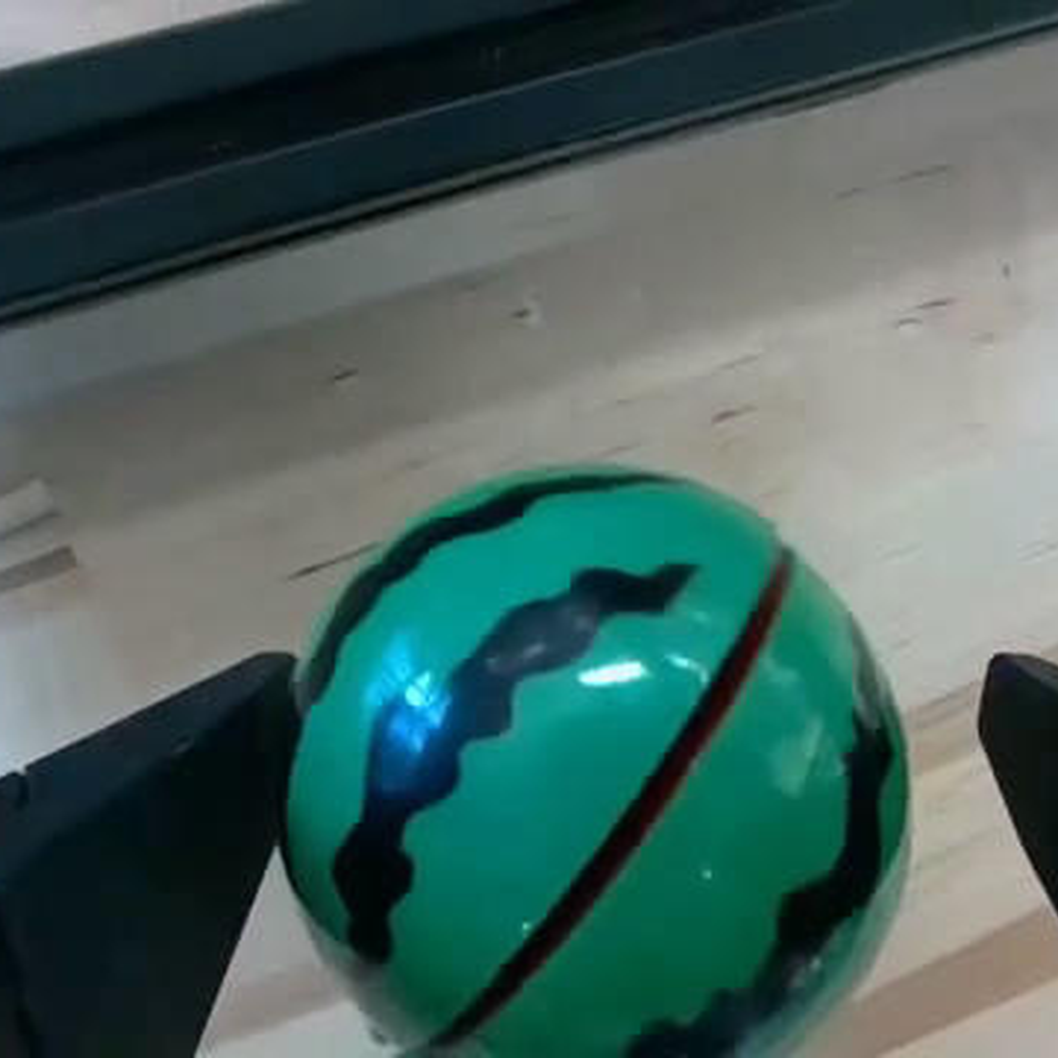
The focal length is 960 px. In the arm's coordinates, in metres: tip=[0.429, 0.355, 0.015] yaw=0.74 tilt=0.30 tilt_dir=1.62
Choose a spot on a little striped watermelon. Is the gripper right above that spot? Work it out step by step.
Little striped watermelon: pixel (598, 762)
Spot straight below the gripper: (665, 704)
Error right in the image ≈ -0.014 m
Error up in the image ≈ 0.004 m
Image right, in the arm's axes = (cos(yaw), sin(yaw)) = (cos(0.74), sin(0.74)) = (0.738, 0.674)
Image up, in the arm's axes = (-sin(yaw), cos(yaw)) = (-0.674, 0.738)
Move = error right × image right + error up × image up = -0.014 × (0.738, 0.674) + 0.004 × (-0.674, 0.738) = (-0.013, -0.006) m
Goal = tip + move = (0.429, 0.355) + (-0.013, -0.006) = (0.416, 0.349) m
Distance to move = √((-0.013)² + (-0.006)²) = 0.014 m
Lined up (within 0.02 m)? 0.014 < 0.02, so yes
